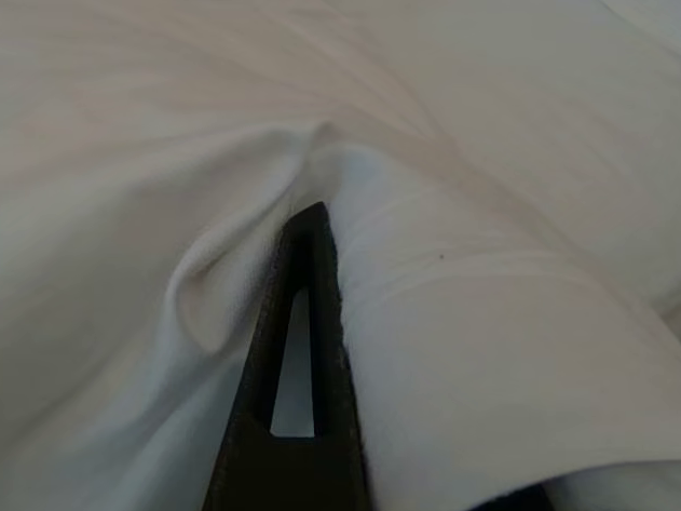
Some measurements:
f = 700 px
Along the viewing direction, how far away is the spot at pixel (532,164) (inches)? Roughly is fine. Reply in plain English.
The range from the camera to the spot at pixel (532,164) is 15 in.
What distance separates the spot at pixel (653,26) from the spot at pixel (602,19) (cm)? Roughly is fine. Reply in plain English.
The real-world distance between the spot at pixel (653,26) and the spot at pixel (602,19) is approximately 3 cm.
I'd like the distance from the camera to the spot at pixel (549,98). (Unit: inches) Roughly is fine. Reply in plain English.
The spot at pixel (549,98) is at a depth of 16 in.
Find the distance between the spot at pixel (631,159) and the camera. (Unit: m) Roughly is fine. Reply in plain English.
In camera coordinates, the spot at pixel (631,159) has a depth of 0.39 m.
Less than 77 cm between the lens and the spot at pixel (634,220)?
Yes.
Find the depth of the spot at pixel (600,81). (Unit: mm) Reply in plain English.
The spot at pixel (600,81) lies at roughly 423 mm from the camera.
